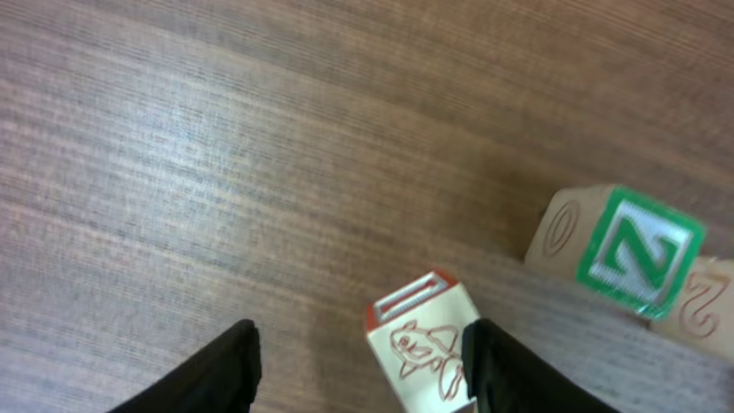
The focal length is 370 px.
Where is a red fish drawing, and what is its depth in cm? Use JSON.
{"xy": [421, 345], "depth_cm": 10.3}
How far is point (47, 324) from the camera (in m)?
0.13
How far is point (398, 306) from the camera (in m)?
0.12
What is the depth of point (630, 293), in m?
0.10
